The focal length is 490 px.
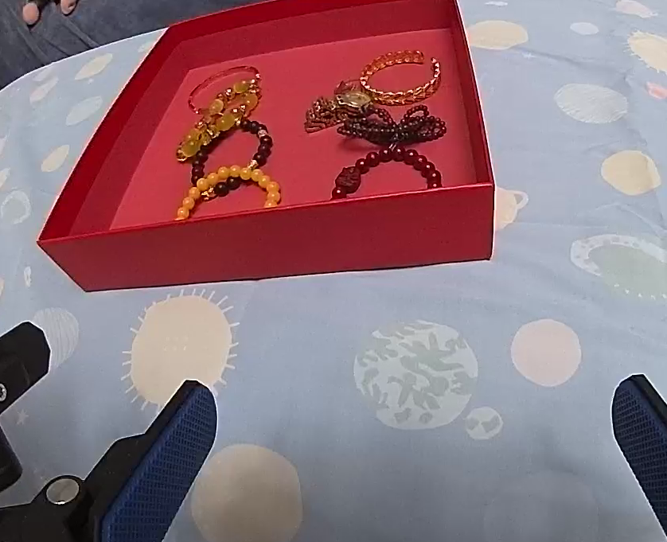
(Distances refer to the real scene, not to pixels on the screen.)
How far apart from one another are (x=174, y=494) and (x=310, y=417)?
119 mm

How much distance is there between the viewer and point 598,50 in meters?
0.306

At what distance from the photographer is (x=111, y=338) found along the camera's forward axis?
25.3cm

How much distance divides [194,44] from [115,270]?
236mm

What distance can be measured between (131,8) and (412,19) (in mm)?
802

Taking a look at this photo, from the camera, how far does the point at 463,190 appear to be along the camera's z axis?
0.615 ft

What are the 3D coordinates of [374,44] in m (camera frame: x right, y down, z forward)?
(0.028, -0.180, 0.364)

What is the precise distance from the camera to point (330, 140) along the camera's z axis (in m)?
0.304

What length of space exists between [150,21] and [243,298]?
35.15 inches

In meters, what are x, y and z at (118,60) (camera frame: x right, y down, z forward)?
(-0.255, -0.233, 0.492)

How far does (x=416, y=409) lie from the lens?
0.192 metres

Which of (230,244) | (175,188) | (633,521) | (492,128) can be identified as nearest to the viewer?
(633,521)

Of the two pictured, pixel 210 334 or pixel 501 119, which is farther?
pixel 501 119

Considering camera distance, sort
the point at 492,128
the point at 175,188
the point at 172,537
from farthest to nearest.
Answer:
the point at 175,188
the point at 492,128
the point at 172,537

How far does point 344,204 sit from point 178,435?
0.423 ft

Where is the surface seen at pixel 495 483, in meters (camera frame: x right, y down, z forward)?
(0.058, 0.080, 0.165)

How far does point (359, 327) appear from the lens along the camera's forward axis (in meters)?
0.220

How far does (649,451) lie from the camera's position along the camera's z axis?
7.7 centimetres

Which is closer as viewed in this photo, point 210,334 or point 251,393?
point 251,393

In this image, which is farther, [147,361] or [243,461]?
[147,361]

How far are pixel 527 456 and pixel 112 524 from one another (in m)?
0.153

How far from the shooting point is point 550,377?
0.601 ft

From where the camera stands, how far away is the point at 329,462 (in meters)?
0.188
